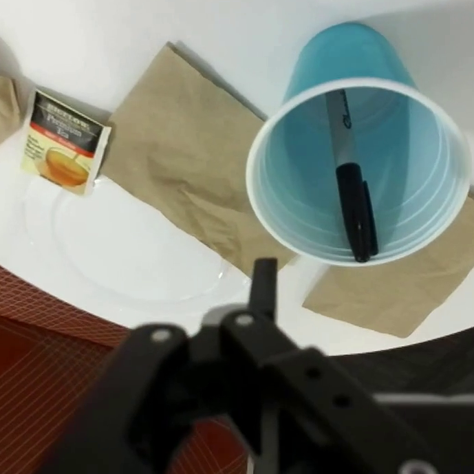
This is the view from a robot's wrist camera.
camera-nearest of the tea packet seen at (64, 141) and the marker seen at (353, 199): marker
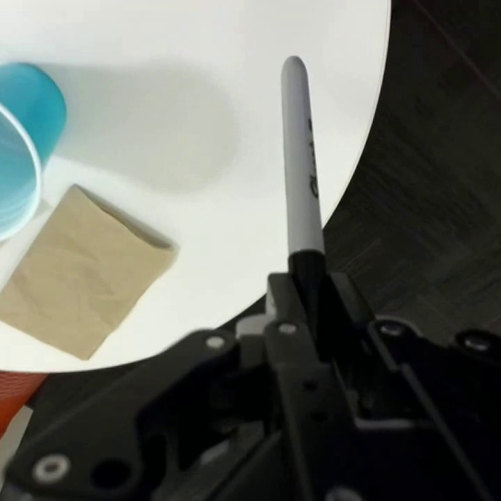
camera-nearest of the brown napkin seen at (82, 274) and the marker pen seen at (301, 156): marker pen
